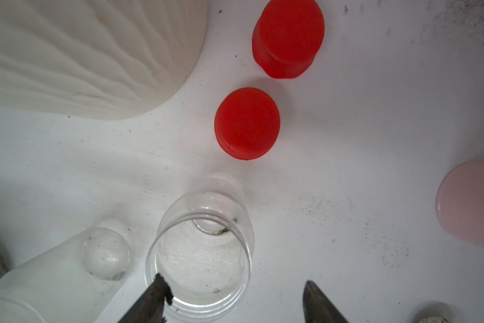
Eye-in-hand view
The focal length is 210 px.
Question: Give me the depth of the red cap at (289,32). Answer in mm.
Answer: 199

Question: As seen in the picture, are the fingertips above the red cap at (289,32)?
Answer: no

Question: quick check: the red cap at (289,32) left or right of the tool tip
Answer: right

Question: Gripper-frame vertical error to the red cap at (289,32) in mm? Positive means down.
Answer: -114

